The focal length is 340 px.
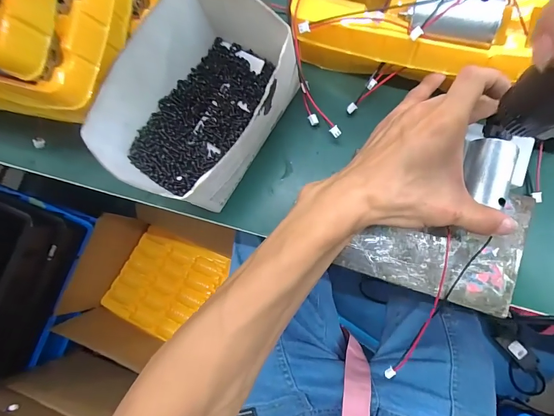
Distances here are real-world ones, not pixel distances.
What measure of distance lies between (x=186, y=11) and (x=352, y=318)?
86.1cm

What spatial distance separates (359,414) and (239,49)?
0.386m

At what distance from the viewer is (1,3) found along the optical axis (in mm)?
189

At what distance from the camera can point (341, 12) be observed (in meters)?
0.255

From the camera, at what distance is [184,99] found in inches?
12.29

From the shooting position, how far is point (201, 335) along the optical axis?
0.222 meters

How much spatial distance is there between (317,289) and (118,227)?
23.78 inches

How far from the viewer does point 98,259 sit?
0.839 metres

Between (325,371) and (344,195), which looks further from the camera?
(325,371)

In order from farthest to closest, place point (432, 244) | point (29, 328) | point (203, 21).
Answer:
point (29, 328), point (203, 21), point (432, 244)

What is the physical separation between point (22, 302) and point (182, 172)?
0.615 m

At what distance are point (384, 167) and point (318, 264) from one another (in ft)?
0.253

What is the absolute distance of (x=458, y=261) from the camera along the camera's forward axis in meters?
0.265

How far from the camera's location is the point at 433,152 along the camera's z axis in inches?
8.28

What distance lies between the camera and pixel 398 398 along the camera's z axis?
1.246 ft

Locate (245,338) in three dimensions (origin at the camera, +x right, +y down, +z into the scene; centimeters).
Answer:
(-2.0, 8.4, 22.1)

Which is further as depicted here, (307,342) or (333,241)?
(307,342)

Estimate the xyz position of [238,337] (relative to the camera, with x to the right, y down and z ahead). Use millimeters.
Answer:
(-24, 82, 218)

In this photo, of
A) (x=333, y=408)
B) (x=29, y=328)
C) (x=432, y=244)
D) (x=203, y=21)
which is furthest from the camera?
(x=29, y=328)

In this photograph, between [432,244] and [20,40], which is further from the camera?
[432,244]

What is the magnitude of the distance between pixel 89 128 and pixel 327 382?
351 millimetres

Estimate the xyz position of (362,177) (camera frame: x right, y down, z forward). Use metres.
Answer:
(0.057, -0.020, 0.222)

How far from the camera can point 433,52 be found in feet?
0.798
